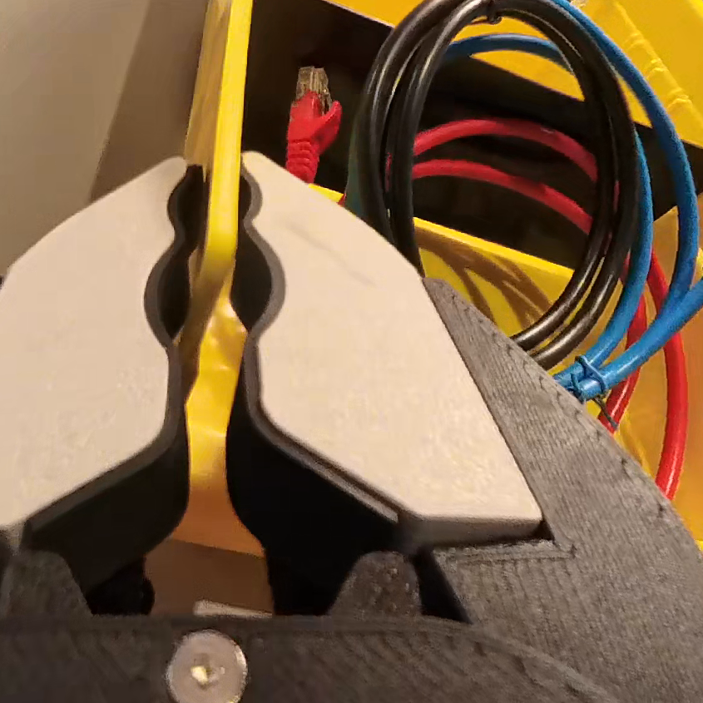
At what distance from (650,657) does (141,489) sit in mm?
46

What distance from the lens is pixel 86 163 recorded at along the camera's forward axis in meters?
0.220

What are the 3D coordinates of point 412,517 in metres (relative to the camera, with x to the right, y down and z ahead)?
(0.005, 0.014, 0.072)

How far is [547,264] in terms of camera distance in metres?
0.278

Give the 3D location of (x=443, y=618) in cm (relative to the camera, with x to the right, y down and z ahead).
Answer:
(0.7, 2.2, 6.8)

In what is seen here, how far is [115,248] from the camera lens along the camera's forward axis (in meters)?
0.095

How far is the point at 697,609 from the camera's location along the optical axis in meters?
0.071

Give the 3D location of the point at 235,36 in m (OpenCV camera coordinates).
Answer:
(-0.025, -0.069, 0.133)

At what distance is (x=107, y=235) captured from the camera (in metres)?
0.097

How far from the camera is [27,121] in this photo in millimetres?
214

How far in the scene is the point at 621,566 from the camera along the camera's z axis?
0.072 m

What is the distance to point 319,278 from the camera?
9.6cm

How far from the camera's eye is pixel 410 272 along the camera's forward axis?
0.099 meters

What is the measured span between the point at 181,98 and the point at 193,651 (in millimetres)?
254
